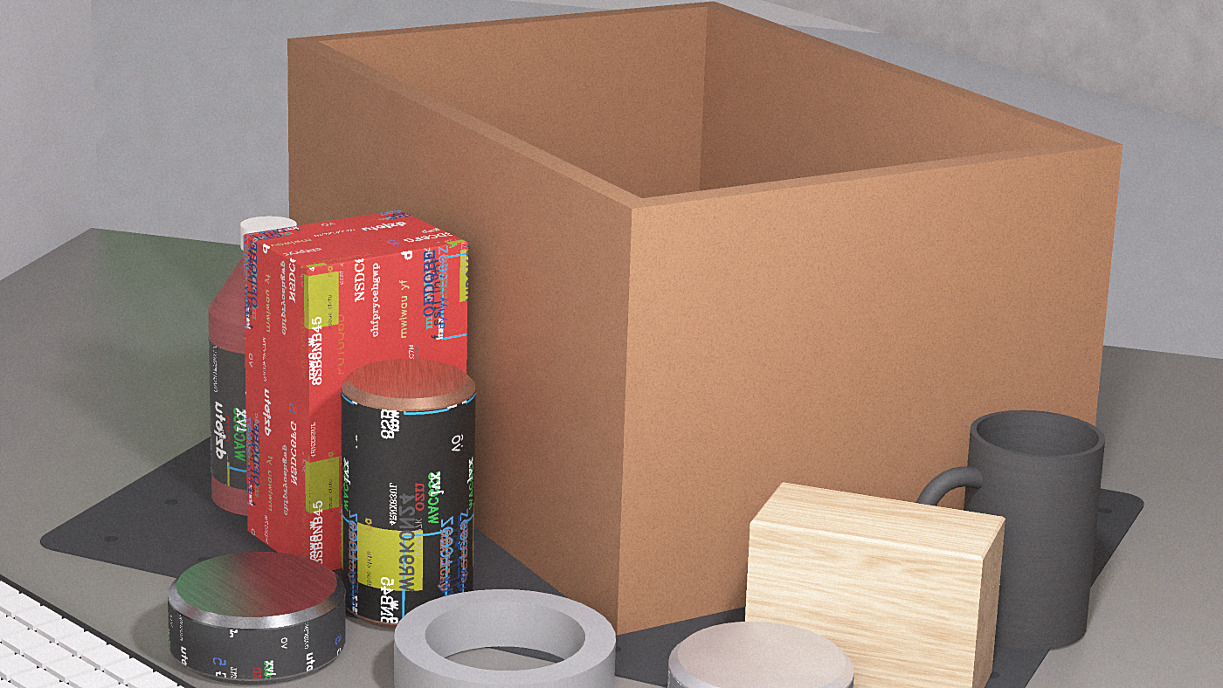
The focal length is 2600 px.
Measured from the camera, the can @ (256, 617) is 4.0ft away.
Measured from the camera, the spot at (324, 537) is 4.4ft away.
Comparing the spot at (228, 325) with the spot at (202, 326), the nearer to the camera is the spot at (228, 325).
From the viewpoint of this photo, the box @ (321, 336) is 4.3ft away.
The camera is separated from the spot at (480, 308) by 4.5ft.
The distance from the camera to the spot at (9, 546) is 4.5ft.
